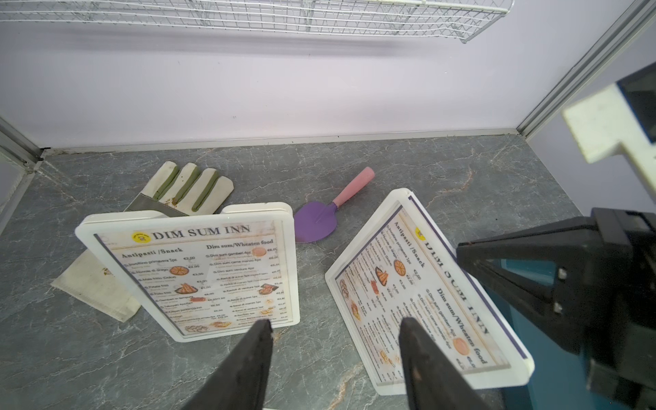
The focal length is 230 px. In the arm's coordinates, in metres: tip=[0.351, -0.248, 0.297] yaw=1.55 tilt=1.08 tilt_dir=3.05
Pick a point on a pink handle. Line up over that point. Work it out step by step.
Pink handle: at (365, 175)
Going straight down, the gripper lands at: (304, 360)
Gap right in the picture ≈ 0.104 m
Gap up in the picture ≈ 0.295 m
Picture right, in the arm's axes = (cos(yaw), sin(yaw)) = (cos(1.55), sin(1.55)) = (0.021, 1.000)
Picture up, in the arm's axes = (-sin(yaw), cos(yaw)) = (-1.000, 0.021)
Move = gap right × picture right + gap up × picture up = 0.104 × (0.021, 1.000) + 0.295 × (-1.000, 0.021) = (-0.293, 0.110) m
New position = tip + move = (0.351, -0.248) + (-0.293, 0.110) = (0.058, -0.138) m
Distance to move = √((-0.293)² + 0.110²) = 0.313 m
Lined up before moving (within 0.02 m)? 0.313 ≥ 0.02, so no
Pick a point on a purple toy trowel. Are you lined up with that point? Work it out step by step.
Purple toy trowel: at (315, 221)
Going straight down, the gripper lands at: (304, 360)
Gap right in the picture ≈ 0.008 m
Gap up in the picture ≈ 0.208 m
Picture right, in the arm's axes = (cos(yaw), sin(yaw)) = (cos(1.55), sin(1.55)) = (0.021, 1.000)
Picture up, in the arm's axes = (-sin(yaw), cos(yaw)) = (-1.000, 0.021)
Move = gap right × picture right + gap up × picture up = 0.008 × (0.021, 1.000) + 0.208 × (-1.000, 0.021) = (-0.208, 0.012) m
New position = tip + move = (0.351, -0.248) + (-0.208, 0.012) = (0.143, -0.236) m
Distance to move = √((-0.208)² + 0.012²) = 0.208 m
Lined up (within 0.02 m)? 0.208 ≥ 0.02, so no
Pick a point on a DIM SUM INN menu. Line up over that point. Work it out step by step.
DIM SUM INN menu: at (208, 269)
Going straight down, the gripper lands at: (304, 360)
Gap right in the picture ≈ -0.106 m
Gap up in the picture ≈ 0.067 m
Picture right, in the arm's axes = (cos(yaw), sin(yaw)) = (cos(1.55), sin(1.55)) = (0.021, 1.000)
Picture up, in the arm's axes = (-sin(yaw), cos(yaw)) = (-1.000, 0.021)
Move = gap right × picture right + gap up × picture up = -0.106 × (0.021, 1.000) + 0.067 × (-1.000, 0.021) = (-0.069, -0.105) m
New position = tip + move = (0.351, -0.248) + (-0.069, -0.105) = (0.282, -0.353) m
Distance to move = √((-0.069)² + (-0.105)²) = 0.126 m
Lined up before moving (within 0.02 m)? 0.126 ≥ 0.02, so no
